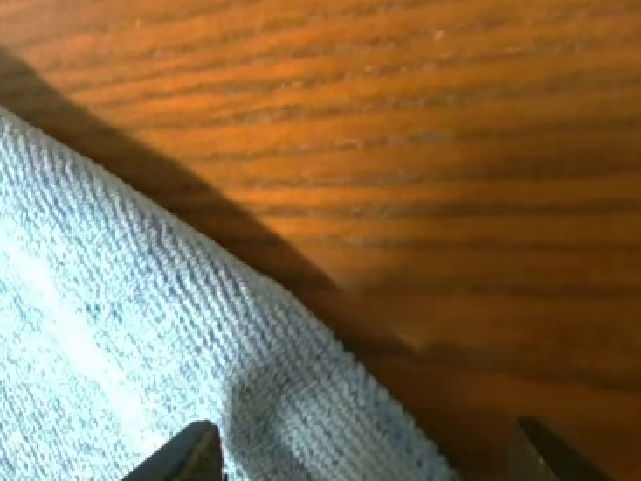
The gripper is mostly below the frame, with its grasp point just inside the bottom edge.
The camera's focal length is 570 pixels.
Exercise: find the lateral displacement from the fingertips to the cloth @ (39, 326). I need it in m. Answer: 0.072 meters to the left or so.
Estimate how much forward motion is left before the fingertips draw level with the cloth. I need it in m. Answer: 0.036 meters or so.
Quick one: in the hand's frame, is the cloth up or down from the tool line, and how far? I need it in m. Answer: Moving 0.004 meters up aligns it.
